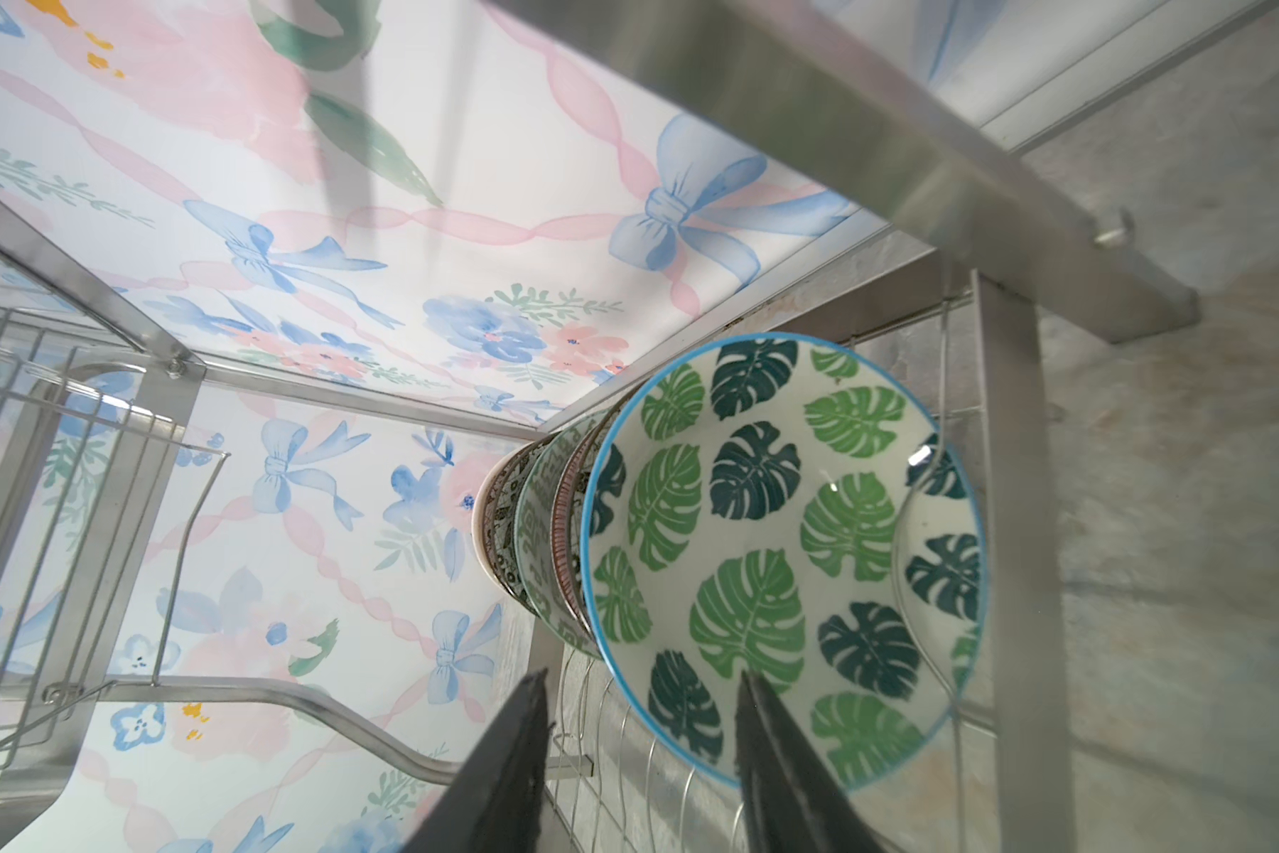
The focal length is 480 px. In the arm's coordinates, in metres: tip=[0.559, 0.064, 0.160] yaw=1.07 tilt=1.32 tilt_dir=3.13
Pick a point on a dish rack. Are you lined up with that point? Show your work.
Dish rack: at (780, 72)
Going straight down, the gripper lands at: (937, 706)
Offset right in the picture: about 0.072 m (measured in the arm's xy plane; from this camera angle, the point appears left of the landing spot)
Offset up in the picture: about 0.081 m
Picture right, in the arm's axes = (cos(yaw), sin(yaw)) = (cos(1.07), sin(1.07)) = (0.480, 0.877)
Picture up, in the arm's axes = (-sin(yaw), cos(yaw)) = (-0.877, 0.480)
Move = offset right * picture right + offset up * picture up = 0.072 * (0.480, 0.877) + 0.081 * (-0.877, 0.480) = (-0.036, 0.102) m
Target = tip + move = (0.559, 0.064) + (-0.036, 0.102) = (0.523, 0.166) m
Distance to move = sqrt((-0.036)^2 + 0.102^2) = 0.108 m
Lined up (within 0.02 m)? 0.108 >= 0.02, so no
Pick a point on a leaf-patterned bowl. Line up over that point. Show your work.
Leaf-patterned bowl: at (766, 451)
Going straight down, the gripper lands at: (937, 706)
Offset right in the picture: about -0.025 m
Offset up in the picture: about 0.082 m
Picture right, in the arm's axes = (cos(yaw), sin(yaw)) = (cos(1.07), sin(1.07)) = (0.480, 0.877)
Picture up, in the arm's axes = (-sin(yaw), cos(yaw)) = (-0.877, 0.480)
Move = offset right * picture right + offset up * picture up = -0.025 * (0.480, 0.877) + 0.082 * (-0.877, 0.480) = (-0.084, 0.017) m
Target = tip + move = (0.559, 0.064) + (-0.084, 0.017) = (0.475, 0.081) m
Distance to move = sqrt((-0.084)^2 + 0.017^2) = 0.086 m
Already lined up (within 0.02 m)? 0.086 >= 0.02, so no
